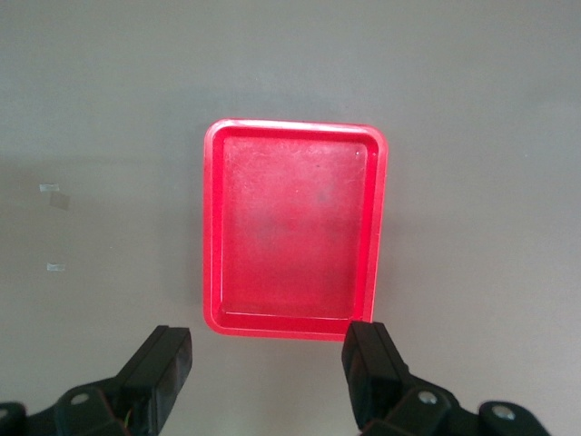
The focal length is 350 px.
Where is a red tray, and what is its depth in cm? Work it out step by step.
Pixel: (293, 190)
Opposite edges: (287, 337), (297, 122)
Span in the image = √((297 - 287)² + (337 - 122)²) = 215 px
True span ≈ 32.9 cm
Depth = focal length · true span / span in the image = 350 · 32.9 / 215 = 53.6 cm
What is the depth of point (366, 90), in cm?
51.4
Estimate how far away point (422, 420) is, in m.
0.108
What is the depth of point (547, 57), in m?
0.499
